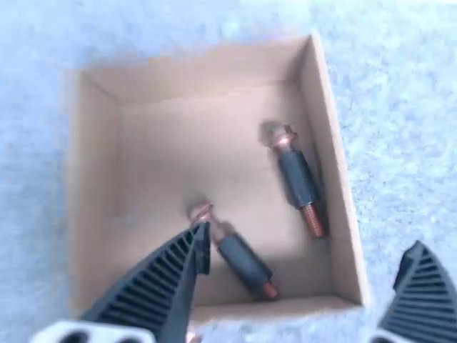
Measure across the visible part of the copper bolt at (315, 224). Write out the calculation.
Physical span ≈ 2.2 cm
Opposite edges: (307, 205), (320, 237)
Span in pixels = sqrt((320 - 307)^2 + (237 - 205)^2) = 35 px
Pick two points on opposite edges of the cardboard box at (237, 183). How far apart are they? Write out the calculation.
Physical span ≈ 15.4 cm
Opposite edges: (68, 202), (346, 171)
Span in pixels = sqrt((346 - 68)^2 + (202 - 171)^2) = 280 px
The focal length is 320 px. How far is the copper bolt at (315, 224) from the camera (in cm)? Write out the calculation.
Depth = focal length * physical span / span in pixels = 320 * 2.2 / 35 = 20.1 cm
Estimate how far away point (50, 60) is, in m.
0.266
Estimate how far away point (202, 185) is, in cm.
22.7
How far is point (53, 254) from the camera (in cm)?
22.8
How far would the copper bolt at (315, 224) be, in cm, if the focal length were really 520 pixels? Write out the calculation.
Depth = focal length * physical span / span in pixels = 520 * 2.2 / 35 = 32.7 cm
